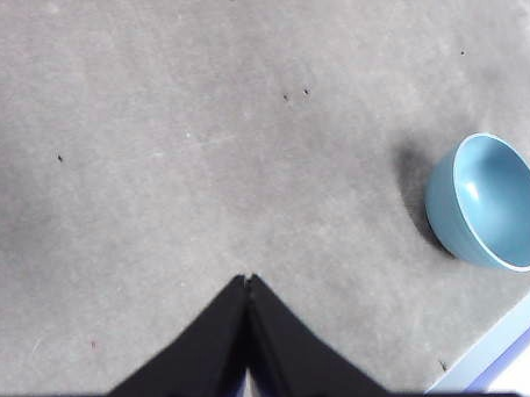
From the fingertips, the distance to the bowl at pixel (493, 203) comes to 17.5 inches.
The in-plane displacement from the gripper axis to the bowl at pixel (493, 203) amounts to 9.2 inches to the right and 4.7 inches down.
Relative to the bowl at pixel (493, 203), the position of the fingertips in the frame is lower.
